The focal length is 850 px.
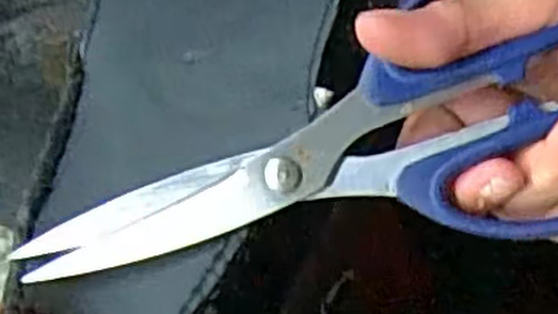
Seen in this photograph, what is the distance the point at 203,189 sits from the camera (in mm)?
254

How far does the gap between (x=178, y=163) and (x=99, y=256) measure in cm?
3.8

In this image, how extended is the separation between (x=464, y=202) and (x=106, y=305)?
110mm

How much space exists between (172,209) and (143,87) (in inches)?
2.07

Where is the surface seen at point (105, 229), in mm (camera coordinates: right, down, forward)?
(-51, 21, 259)

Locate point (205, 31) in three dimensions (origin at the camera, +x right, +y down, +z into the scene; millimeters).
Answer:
(-24, -41, 284)

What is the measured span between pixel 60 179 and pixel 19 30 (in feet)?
0.469

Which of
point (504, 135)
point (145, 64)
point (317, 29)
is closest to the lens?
point (504, 135)

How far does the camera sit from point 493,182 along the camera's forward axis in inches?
9.24

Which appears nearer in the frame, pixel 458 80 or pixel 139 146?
pixel 458 80

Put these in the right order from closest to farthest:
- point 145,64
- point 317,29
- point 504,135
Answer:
point 504,135, point 317,29, point 145,64

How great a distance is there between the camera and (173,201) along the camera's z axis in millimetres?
256

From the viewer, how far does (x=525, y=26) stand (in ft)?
0.781

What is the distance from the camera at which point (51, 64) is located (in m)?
0.386

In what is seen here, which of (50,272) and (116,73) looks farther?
(116,73)

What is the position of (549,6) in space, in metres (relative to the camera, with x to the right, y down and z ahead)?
(0.078, -0.043, 0.238)

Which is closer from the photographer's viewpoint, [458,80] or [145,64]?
[458,80]

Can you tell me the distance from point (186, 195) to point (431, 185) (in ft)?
0.238

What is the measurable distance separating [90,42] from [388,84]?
0.112 metres

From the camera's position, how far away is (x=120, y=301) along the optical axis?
259 mm

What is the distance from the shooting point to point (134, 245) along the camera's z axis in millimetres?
256

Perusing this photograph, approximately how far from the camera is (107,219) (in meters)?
0.260

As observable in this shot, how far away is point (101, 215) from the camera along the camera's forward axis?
0.851 ft
